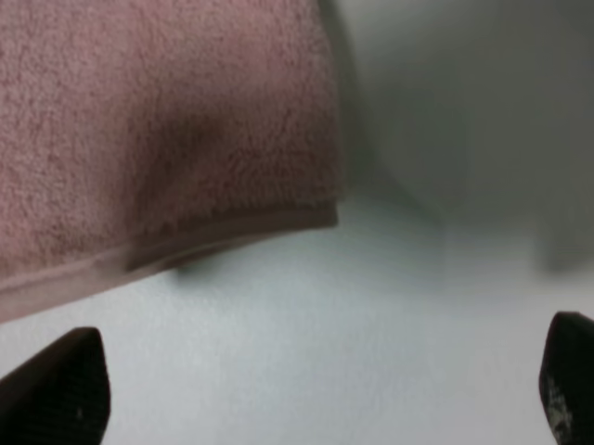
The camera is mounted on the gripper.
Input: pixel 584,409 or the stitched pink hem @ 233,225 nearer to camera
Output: That would be pixel 584,409.
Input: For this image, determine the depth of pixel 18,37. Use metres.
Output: Maybe 0.126 metres.
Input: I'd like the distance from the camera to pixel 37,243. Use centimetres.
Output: 13.9 centimetres.
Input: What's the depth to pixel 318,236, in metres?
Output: The depth is 0.146 metres.
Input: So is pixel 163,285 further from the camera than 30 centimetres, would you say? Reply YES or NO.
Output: NO
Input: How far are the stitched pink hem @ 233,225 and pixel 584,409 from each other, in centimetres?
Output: Somewhere around 7.9 centimetres.
